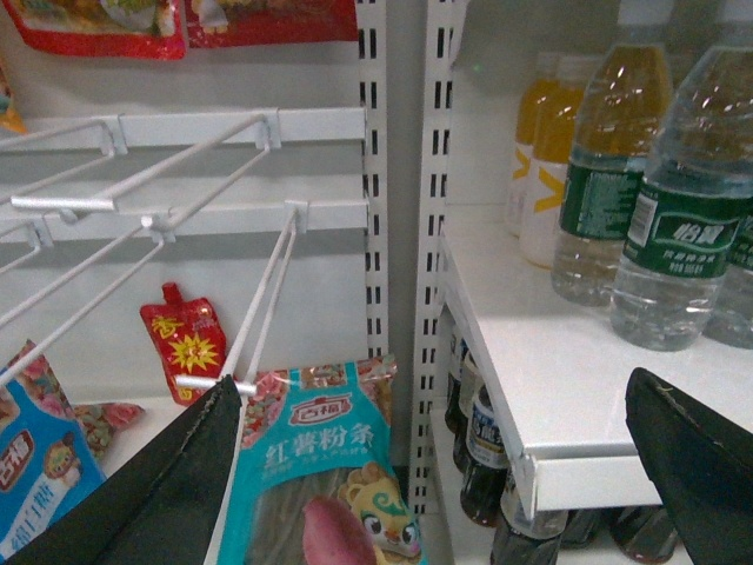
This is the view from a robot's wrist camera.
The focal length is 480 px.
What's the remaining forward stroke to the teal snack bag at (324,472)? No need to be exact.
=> About 261 millimetres.
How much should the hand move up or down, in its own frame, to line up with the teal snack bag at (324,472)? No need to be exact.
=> 346 millimetres down.
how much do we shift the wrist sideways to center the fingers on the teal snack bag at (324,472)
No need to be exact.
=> 74 millimetres left.
